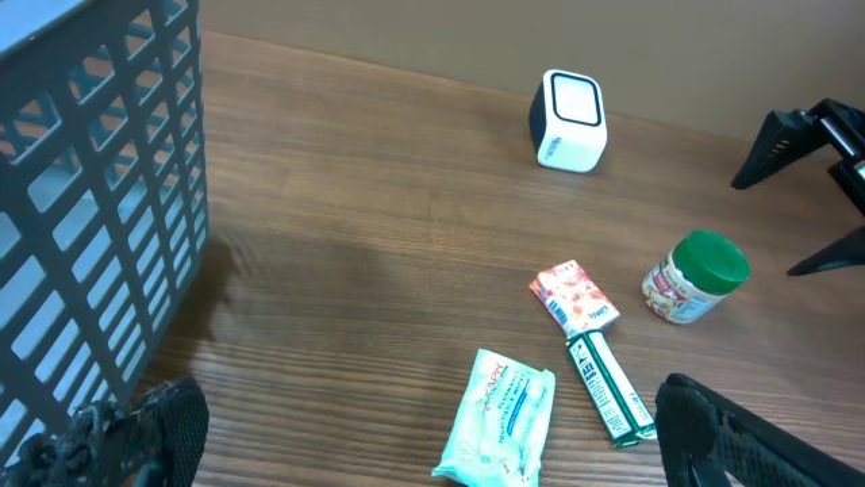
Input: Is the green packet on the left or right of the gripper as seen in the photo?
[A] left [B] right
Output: [B]
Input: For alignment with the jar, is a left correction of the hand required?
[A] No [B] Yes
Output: [A]
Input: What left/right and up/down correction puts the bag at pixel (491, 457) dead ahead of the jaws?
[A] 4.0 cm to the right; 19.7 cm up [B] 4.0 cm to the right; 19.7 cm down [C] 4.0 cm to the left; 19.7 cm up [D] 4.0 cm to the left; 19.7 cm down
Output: [B]
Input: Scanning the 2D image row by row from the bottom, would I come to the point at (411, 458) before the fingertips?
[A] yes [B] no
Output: [A]
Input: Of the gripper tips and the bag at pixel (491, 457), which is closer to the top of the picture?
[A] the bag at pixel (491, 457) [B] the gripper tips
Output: [B]
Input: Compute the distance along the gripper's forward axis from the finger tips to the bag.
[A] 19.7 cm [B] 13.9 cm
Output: [B]
